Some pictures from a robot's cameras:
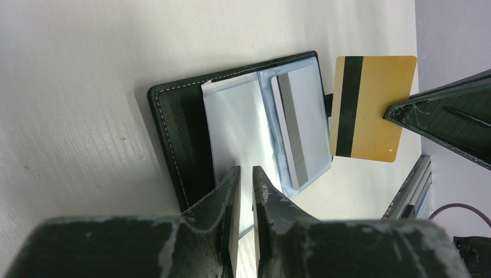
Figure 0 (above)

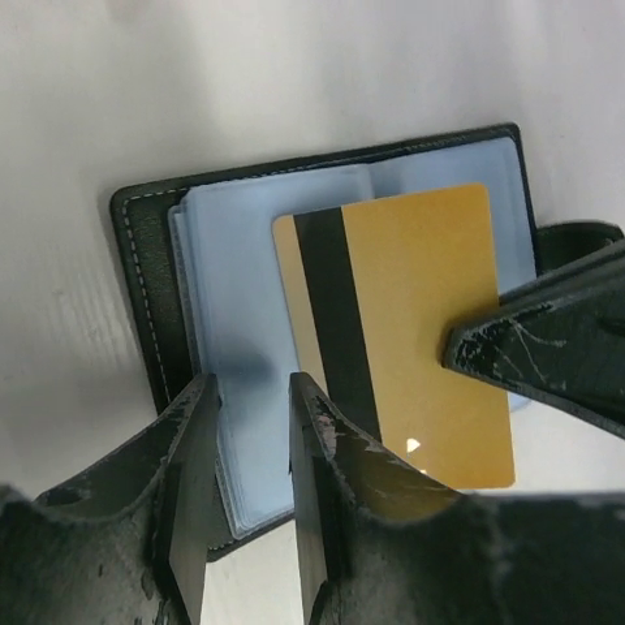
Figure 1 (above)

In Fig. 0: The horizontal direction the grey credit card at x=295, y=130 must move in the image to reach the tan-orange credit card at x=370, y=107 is right.
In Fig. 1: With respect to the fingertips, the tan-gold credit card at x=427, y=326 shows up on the right side of the frame.
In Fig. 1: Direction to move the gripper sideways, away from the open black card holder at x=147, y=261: right.
